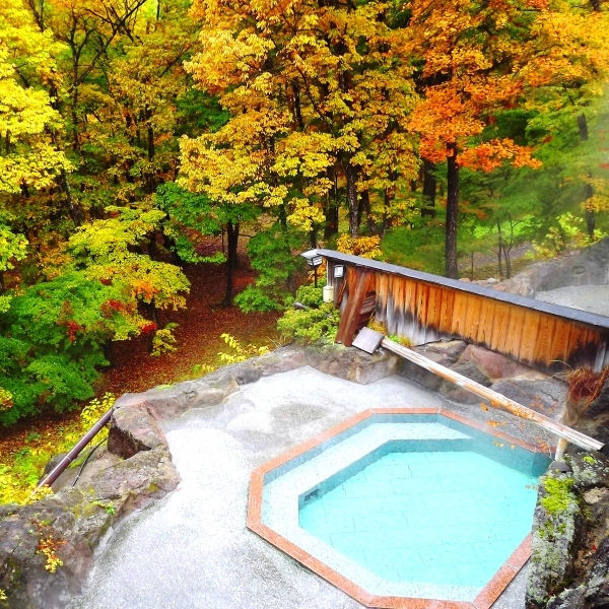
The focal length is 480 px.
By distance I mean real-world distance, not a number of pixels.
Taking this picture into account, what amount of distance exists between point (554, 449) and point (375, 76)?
10202 mm

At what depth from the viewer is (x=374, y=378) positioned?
970 cm

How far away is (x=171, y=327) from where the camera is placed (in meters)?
16.2

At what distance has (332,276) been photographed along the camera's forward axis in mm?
10922

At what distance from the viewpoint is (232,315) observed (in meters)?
18.5

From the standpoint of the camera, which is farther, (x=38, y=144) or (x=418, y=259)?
(x=418, y=259)

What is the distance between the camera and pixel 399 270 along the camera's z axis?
30.9 feet

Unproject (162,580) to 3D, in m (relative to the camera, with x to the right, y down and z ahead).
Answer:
(-1.61, 3.14, 5.41)

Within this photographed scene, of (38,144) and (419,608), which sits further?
(38,144)

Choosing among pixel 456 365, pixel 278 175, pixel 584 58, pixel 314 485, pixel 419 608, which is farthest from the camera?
pixel 278 175

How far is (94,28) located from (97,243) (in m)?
7.67

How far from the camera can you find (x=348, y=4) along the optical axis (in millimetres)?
12766

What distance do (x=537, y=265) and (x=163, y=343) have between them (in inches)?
462

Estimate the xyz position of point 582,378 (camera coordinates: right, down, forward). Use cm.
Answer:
(378, 100, 646)

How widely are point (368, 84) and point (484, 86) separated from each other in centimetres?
308

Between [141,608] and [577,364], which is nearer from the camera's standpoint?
[141,608]

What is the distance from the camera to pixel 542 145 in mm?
12445

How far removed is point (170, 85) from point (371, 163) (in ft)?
22.0

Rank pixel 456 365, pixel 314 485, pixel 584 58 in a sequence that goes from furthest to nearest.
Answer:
pixel 584 58
pixel 456 365
pixel 314 485

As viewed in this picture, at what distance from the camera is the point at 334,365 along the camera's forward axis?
32.6 ft

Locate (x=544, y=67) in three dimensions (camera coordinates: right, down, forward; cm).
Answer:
(519, -513, 1028)

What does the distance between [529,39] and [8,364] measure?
15110 millimetres

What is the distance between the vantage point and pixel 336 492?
7203 mm
